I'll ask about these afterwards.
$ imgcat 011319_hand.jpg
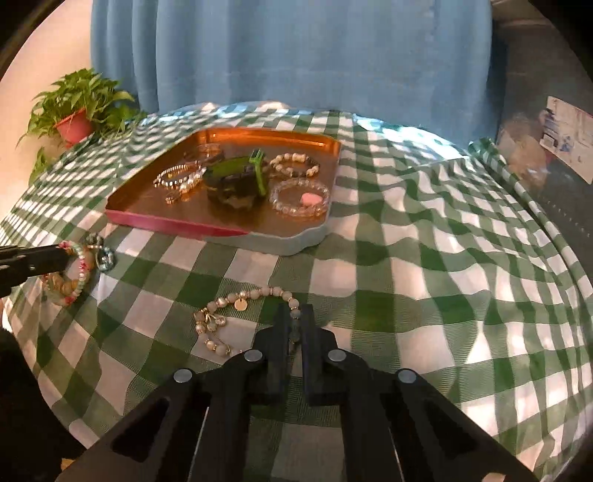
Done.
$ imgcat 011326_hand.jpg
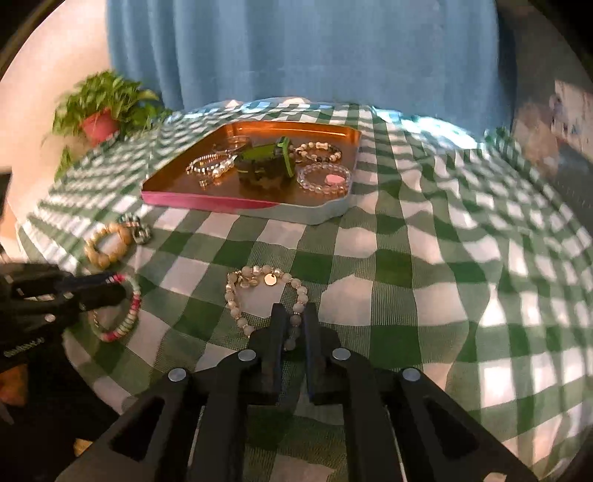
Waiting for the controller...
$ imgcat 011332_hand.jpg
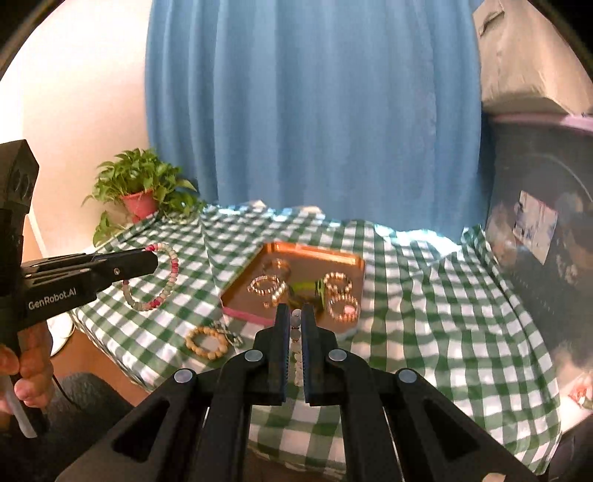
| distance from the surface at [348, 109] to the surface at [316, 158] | 19.7 cm |
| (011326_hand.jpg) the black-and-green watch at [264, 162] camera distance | 21.6 cm |
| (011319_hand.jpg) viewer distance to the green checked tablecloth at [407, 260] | 16.1 cm |
